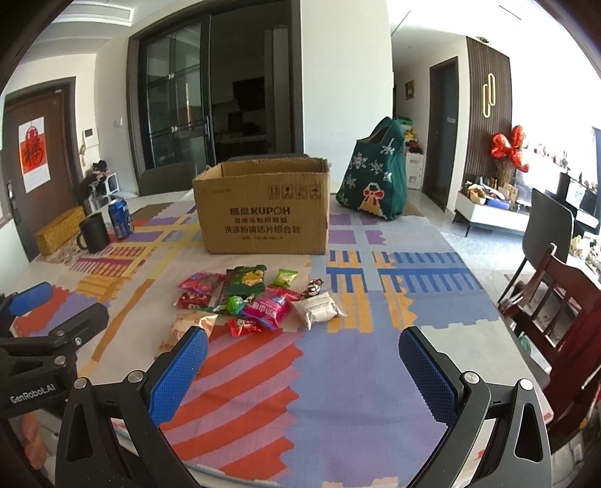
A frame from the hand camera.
depth diff the point at (236, 82) - the point at (387, 199):
2.1 metres
the green fabric bag near (376, 176) z-depth:
0.5 metres
the box near (263, 207) depth estimate:
0.4 metres
Distance (the box near (263, 207), the point at (236, 82)):
3.5 metres
camera-nearest of the point at (453, 157) and the point at (366, 252):
The point at (366, 252)
